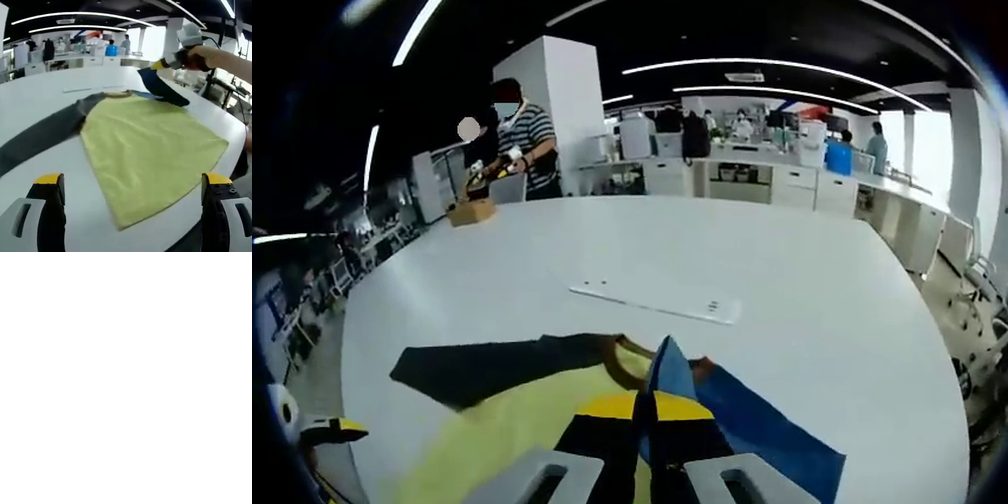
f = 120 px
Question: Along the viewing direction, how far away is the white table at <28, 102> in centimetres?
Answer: 36.9 cm

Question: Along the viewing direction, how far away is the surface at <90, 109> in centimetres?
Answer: 34.6 cm

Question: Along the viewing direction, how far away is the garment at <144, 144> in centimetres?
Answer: 26.9 cm

